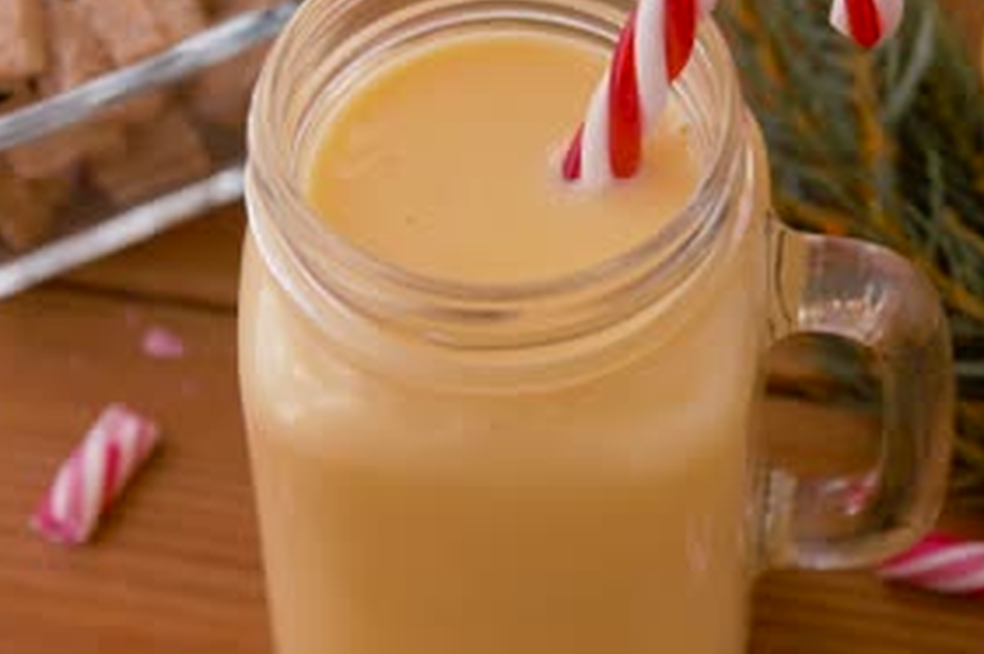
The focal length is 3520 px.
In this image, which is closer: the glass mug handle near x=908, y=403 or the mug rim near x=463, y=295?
the mug rim
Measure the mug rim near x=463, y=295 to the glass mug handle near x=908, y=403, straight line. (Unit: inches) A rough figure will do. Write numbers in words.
four inches
